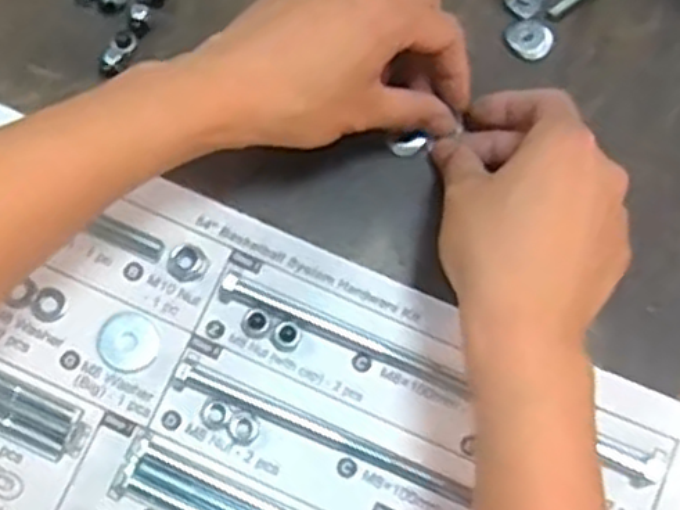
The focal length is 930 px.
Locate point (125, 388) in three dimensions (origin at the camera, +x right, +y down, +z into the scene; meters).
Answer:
(-0.100, 0.062, 0.425)

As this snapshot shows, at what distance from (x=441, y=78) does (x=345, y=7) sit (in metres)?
0.077

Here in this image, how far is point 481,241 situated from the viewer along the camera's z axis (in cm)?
37.6

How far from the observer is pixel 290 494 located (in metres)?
0.419

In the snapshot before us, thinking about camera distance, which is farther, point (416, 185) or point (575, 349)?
point (416, 185)

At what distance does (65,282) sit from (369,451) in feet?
0.537

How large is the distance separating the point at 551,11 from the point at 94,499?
332 mm

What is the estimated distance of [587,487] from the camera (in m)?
0.350

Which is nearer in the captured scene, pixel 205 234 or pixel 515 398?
pixel 515 398

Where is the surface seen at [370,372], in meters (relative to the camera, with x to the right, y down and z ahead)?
(0.014, 0.055, 0.435)

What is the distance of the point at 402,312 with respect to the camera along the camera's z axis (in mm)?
444

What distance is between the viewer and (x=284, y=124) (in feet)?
1.316

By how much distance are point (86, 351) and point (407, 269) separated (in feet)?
0.519

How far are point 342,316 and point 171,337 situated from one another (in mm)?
82

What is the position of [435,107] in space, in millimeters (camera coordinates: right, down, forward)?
(45, -69, 445)

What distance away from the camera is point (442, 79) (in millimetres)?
450

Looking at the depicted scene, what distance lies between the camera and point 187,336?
43.4 cm

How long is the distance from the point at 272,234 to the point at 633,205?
180mm

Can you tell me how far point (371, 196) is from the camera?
462 mm

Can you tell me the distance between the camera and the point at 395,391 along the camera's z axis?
0.433m
